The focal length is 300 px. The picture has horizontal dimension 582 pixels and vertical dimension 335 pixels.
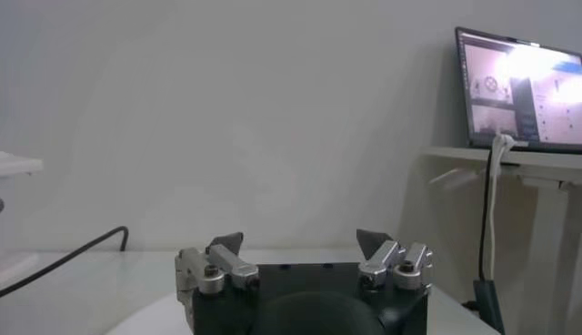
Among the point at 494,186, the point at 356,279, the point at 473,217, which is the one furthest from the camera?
the point at 473,217

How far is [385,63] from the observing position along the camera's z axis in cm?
62.1

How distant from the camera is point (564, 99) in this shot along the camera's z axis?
2.316 feet

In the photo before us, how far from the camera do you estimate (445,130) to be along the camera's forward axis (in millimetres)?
682

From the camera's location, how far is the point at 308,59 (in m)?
0.572

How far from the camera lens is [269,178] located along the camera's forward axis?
0.575 metres

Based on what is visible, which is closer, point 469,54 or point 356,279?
point 356,279

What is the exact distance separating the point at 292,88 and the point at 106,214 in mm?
391

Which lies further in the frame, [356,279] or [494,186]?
[494,186]

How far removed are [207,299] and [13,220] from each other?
0.517m

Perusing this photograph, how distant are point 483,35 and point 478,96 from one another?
0.500 ft

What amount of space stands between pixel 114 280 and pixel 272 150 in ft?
1.059

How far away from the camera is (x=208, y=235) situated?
553mm

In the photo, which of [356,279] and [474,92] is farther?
[474,92]

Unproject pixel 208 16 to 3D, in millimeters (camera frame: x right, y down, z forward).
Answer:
(-146, -262, 511)

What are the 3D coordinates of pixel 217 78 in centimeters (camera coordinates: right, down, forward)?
(-13.4, -16.2, 52.8)

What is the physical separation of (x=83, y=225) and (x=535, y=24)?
1068mm

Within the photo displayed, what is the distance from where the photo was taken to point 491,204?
46.1 cm

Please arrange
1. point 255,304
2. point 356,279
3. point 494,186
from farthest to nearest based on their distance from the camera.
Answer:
point 494,186, point 356,279, point 255,304

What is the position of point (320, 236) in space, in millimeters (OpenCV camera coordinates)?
(53, 133, 618)

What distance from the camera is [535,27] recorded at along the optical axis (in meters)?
0.735

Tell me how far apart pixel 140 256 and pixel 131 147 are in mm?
183

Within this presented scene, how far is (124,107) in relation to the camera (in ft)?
1.610
